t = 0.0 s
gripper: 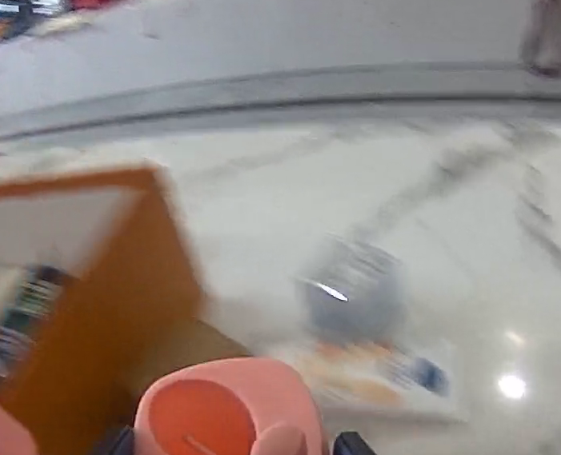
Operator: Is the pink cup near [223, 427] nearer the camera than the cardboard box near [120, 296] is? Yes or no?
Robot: yes
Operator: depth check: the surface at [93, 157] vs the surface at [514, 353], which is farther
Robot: surface at [93, 157]
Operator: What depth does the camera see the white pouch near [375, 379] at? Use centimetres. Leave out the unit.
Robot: 31.9
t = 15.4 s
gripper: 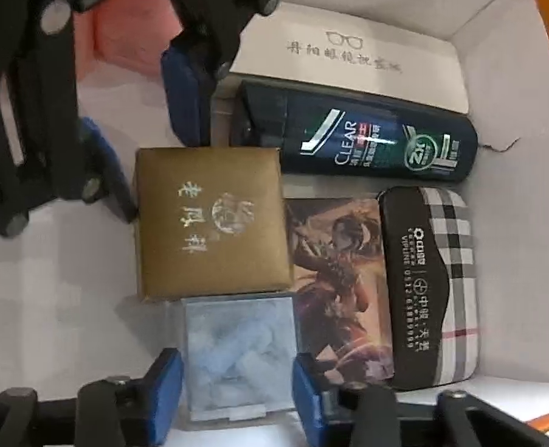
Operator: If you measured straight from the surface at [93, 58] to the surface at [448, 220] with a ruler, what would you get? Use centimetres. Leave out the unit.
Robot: 19.5
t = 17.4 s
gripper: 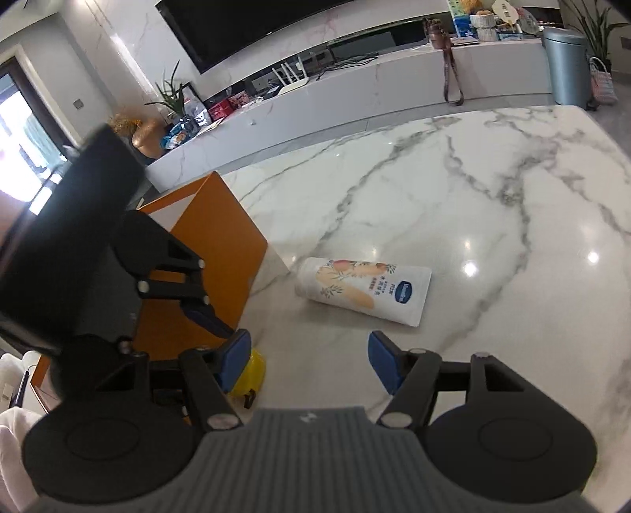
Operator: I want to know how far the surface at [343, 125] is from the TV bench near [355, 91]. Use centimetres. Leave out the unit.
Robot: 22.0
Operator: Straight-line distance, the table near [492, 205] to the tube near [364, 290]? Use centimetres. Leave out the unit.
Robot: 15.5
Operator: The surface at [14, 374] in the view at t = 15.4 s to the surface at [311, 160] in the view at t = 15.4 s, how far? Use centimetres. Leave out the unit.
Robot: 16.4
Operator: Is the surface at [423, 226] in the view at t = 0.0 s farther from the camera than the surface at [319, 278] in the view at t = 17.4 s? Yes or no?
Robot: yes
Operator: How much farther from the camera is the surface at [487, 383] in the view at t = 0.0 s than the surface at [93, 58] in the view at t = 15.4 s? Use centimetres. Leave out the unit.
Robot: 12.0
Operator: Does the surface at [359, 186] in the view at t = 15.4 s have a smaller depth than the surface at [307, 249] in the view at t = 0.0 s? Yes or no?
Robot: yes
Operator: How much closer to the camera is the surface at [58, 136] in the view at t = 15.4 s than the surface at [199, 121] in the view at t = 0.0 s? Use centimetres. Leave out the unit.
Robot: 160.4
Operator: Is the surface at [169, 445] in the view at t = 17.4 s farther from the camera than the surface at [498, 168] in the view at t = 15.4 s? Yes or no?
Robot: no
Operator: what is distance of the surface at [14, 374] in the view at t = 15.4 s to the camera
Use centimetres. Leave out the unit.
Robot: 16.5
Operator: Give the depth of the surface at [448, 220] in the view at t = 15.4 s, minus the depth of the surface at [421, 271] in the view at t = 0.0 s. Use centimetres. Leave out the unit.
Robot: -17.9
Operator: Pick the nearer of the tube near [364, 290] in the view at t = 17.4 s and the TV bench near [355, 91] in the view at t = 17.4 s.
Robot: tube
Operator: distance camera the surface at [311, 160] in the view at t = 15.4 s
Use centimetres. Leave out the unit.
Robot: 20.8
